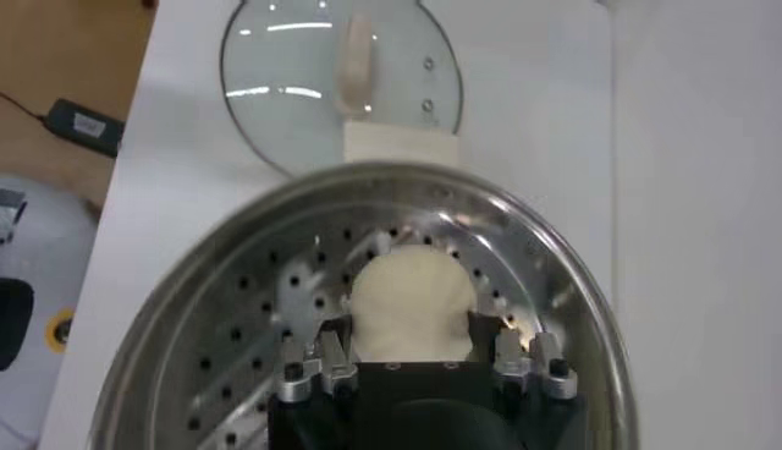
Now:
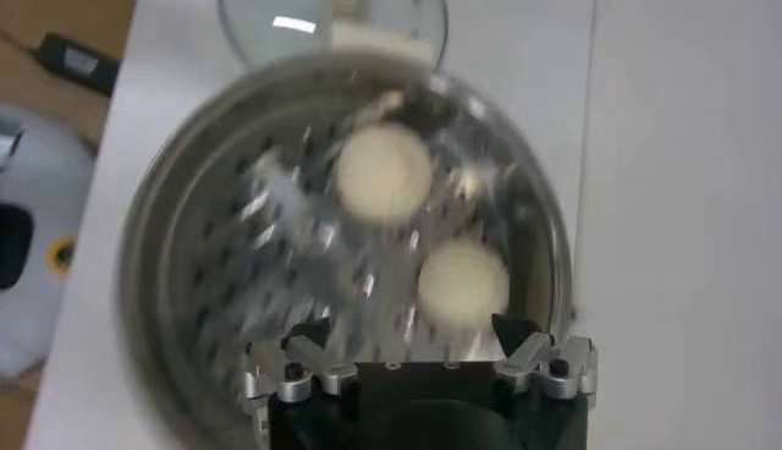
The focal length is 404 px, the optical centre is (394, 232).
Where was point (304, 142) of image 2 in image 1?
[316, 249]
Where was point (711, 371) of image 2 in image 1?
out of view
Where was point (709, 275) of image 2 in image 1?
[761, 343]
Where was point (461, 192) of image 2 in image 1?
[493, 291]
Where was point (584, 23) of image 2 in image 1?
[602, 79]
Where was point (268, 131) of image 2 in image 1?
[275, 240]
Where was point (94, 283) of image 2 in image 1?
[83, 397]
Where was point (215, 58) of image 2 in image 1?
[218, 139]
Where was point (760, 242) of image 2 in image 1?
out of view
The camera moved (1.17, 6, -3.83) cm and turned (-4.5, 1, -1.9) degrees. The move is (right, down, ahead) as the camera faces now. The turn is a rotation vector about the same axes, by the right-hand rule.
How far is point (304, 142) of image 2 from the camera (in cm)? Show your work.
In image 1: (316, 249)
Lens distortion: small
Without the rotation = (316, 249) rotated by (4.5, -1, 1.9) degrees = (309, 215)
Disparity in y = 215 - 142 = 73 px
Pixels from centre = 215 - 232 = -17 px
Depth = (focal length * move down - pixels from centre * move ahead) / disparity = (404 * 6 - (-17) * (-3.83)) / 73 = (2424 - 65.11) / 73 = 2358.89 / 73 = 32.3 cm
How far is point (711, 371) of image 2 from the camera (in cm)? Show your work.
In image 1: out of view, so can't triangulate
Depth ≈ 59.5 cm
